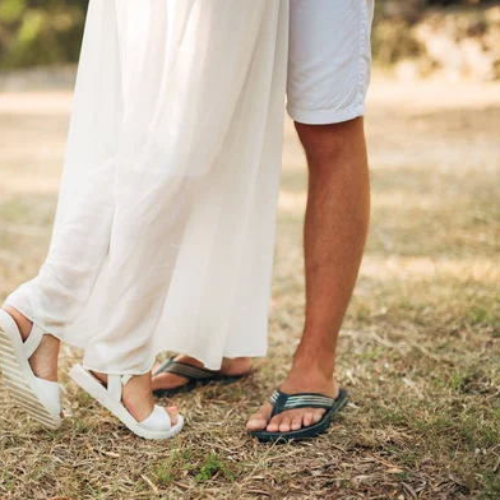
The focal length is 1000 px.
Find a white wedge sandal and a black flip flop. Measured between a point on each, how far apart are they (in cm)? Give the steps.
White wedge sandal: at (21, 369), depth ~ 165.6 cm
Black flip flop: at (302, 403), depth ~ 172.7 cm
Gap across the image ~ 48.2 cm
Depth gap = 172.7 - 165.6 = 7.1 cm
Straight-line distance = sqrt(gap across the image**2 + depth gap**2) = sqrt(48.2**2 + 7.1**2) = 48.7 cm
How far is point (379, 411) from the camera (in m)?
1.757
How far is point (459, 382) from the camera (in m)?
1.831
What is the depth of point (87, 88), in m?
1.696
